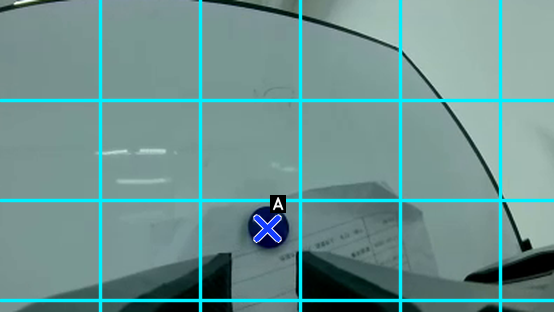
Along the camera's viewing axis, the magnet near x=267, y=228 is 139 mm out.
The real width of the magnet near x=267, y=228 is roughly 28 mm.
